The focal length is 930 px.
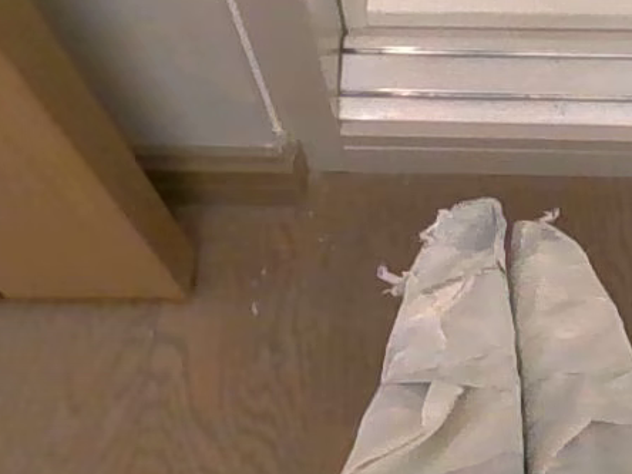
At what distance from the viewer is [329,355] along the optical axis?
76.5 centimetres

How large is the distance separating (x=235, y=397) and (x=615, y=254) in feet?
1.119

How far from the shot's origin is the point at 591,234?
2.448 ft

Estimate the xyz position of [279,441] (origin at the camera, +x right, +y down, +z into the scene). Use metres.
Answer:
(-0.027, 0.165, 0.741)

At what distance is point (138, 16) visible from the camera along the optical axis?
0.625m

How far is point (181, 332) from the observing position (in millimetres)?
791

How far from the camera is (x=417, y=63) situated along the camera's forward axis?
31.00 inches

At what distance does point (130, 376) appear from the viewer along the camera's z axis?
2.563 feet

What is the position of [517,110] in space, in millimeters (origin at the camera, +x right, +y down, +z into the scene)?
(170, -105, 759)

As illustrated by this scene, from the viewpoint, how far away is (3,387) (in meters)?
0.793

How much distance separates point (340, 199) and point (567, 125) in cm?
20.7

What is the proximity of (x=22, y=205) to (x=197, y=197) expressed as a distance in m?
0.223

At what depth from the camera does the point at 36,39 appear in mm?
506

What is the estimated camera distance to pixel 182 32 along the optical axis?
2.104ft

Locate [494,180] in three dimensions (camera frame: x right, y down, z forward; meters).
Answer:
(0.158, -0.049, 0.794)
